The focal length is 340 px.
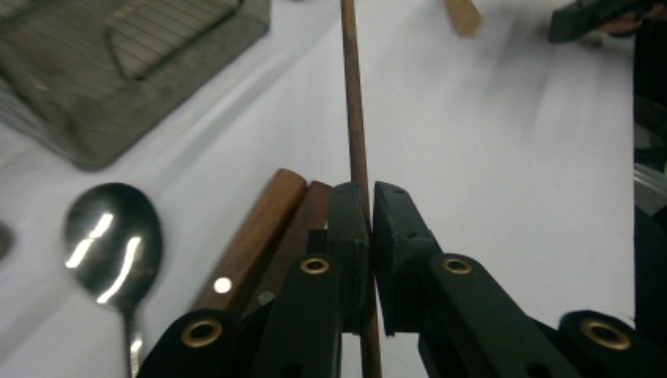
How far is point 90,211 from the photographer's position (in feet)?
0.45

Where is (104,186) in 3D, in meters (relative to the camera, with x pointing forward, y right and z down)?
(0.141, -0.095, -0.001)

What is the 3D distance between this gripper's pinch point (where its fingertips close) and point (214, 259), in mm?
77

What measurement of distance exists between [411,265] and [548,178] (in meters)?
0.17

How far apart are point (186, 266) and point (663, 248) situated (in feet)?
1.26

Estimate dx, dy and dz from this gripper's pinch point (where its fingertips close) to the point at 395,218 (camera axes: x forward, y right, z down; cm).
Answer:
(-2.7, 0.5, 0.1)

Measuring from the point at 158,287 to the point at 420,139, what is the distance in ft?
0.52

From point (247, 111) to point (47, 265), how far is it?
11.7 centimetres

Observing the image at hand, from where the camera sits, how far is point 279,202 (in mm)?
156

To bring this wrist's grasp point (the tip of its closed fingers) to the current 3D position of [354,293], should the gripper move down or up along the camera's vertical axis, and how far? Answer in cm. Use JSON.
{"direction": "down", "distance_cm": 1.8}

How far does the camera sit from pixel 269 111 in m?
0.20

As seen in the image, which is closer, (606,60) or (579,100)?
(579,100)

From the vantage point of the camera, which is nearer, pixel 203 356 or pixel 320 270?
pixel 203 356

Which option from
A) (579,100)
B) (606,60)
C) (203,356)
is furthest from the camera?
(606,60)

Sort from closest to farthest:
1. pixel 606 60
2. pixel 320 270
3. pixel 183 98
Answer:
1. pixel 320 270
2. pixel 183 98
3. pixel 606 60

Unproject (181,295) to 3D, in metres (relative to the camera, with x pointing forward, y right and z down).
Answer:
(0.140, -0.062, 0.044)

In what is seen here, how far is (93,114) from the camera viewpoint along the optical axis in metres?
0.14

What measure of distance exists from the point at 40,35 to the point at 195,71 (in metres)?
0.08

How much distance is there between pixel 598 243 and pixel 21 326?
27.2 centimetres

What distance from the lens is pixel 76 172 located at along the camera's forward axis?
160mm

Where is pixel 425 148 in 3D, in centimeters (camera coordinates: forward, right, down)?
(20.3, 5.6, -2.3)

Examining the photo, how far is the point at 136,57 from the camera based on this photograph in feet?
0.48

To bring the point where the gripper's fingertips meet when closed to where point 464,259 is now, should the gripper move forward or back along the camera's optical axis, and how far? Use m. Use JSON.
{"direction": "back", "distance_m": 0.040}

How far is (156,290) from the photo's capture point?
0.457 feet

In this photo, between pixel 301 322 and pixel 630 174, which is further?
pixel 630 174

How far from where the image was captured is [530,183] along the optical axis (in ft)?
0.66

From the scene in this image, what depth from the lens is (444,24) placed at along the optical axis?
277 millimetres
